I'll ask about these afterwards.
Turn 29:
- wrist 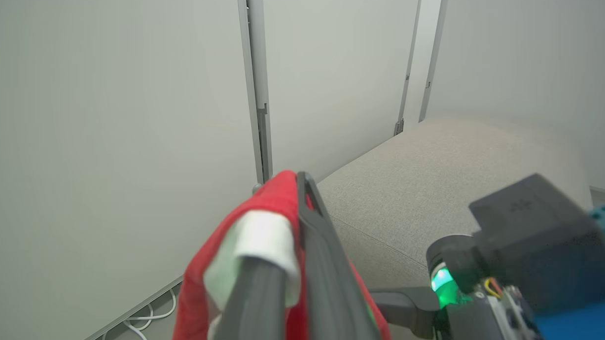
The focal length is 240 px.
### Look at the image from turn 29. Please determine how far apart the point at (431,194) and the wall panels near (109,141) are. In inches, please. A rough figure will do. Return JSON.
{"value_in": 27}

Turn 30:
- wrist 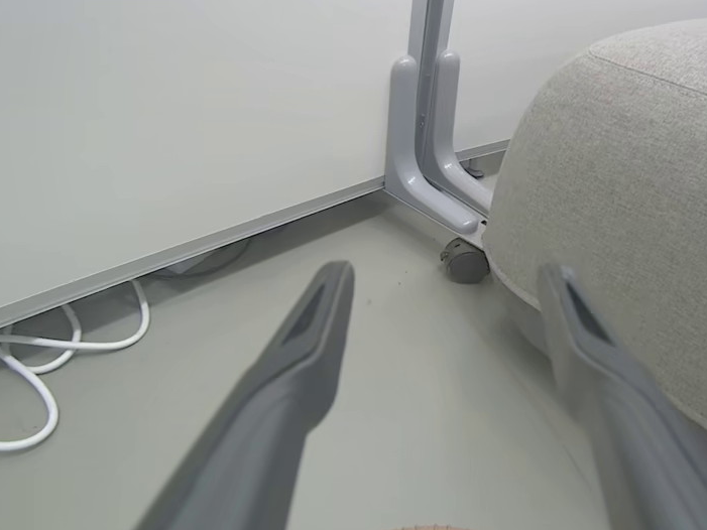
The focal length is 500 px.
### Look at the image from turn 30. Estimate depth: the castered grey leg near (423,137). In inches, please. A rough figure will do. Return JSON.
{"value_in": 28}

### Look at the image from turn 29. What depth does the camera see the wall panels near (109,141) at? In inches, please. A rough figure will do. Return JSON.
{"value_in": 18}

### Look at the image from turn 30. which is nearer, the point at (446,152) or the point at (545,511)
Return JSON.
{"value": "point at (545,511)"}

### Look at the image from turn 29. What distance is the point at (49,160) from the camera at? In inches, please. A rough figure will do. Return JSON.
{"value_in": 16}

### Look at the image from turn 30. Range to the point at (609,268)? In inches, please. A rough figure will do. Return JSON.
{"value_in": 14}

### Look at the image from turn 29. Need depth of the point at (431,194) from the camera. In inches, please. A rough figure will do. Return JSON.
{"value_in": 20}

